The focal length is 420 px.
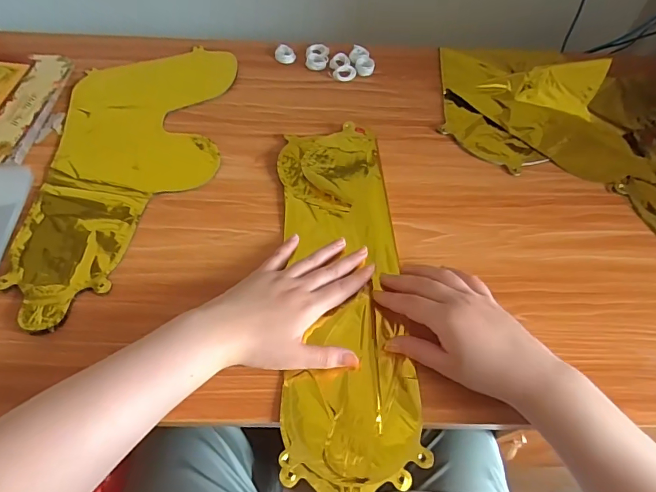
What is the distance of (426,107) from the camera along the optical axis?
0.58m

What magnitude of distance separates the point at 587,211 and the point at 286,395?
0.40 meters

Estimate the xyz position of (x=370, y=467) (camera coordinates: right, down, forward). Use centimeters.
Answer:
(3.5, 17.9, 34.3)

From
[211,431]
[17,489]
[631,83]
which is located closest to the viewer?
[17,489]

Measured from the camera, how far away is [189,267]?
43.4 cm

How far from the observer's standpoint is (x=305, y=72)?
0.62 m

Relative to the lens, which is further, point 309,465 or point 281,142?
point 281,142

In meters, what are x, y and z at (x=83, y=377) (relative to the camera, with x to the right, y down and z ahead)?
(-0.179, 0.096, 0.310)

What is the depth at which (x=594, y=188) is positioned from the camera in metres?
0.51

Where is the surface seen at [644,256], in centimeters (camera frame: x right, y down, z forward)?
(34.4, 1.1, 46.0)

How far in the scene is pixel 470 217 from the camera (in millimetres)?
487

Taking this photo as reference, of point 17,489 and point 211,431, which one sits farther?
point 211,431

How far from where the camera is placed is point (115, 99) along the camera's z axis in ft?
1.83

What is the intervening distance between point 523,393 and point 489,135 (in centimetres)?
34.5

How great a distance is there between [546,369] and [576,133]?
1.222 feet

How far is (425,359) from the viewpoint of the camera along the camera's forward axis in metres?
0.37

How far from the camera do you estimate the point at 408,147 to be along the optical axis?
542 millimetres

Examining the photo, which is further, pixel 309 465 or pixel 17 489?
pixel 309 465

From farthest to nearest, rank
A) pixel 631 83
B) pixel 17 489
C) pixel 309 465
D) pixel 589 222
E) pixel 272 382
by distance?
1. pixel 631 83
2. pixel 589 222
3. pixel 272 382
4. pixel 309 465
5. pixel 17 489

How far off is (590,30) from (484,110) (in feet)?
1.88

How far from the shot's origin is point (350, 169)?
0.51 metres

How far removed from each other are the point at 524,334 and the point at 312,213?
0.24 meters

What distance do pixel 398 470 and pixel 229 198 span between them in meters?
0.33
